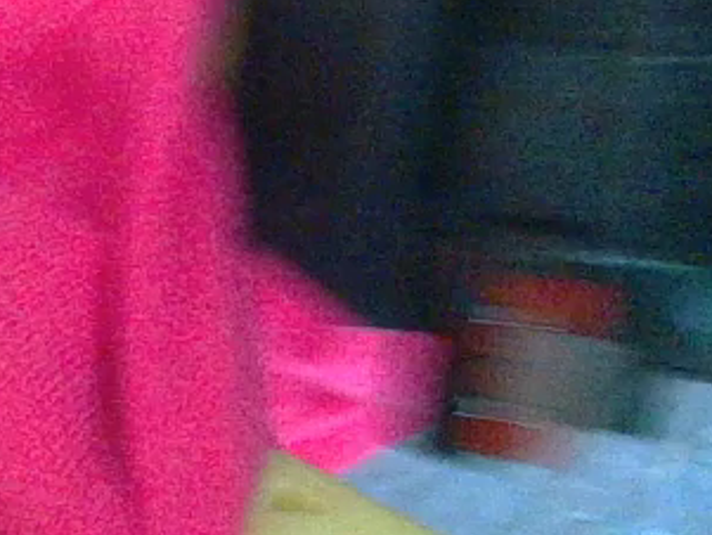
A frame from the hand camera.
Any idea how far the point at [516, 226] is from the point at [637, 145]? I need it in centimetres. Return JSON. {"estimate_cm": 1.4}
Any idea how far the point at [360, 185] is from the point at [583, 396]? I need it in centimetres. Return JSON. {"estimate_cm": 3.8}
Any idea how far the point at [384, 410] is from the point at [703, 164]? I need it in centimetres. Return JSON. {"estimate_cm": 16.3}
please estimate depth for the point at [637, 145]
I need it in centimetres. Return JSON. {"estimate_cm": 9.0}
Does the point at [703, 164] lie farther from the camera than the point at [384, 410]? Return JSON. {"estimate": false}
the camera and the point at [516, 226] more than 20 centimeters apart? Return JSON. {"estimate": false}
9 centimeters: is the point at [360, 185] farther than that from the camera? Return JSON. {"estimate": true}
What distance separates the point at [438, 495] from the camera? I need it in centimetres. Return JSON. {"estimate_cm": 29.6}
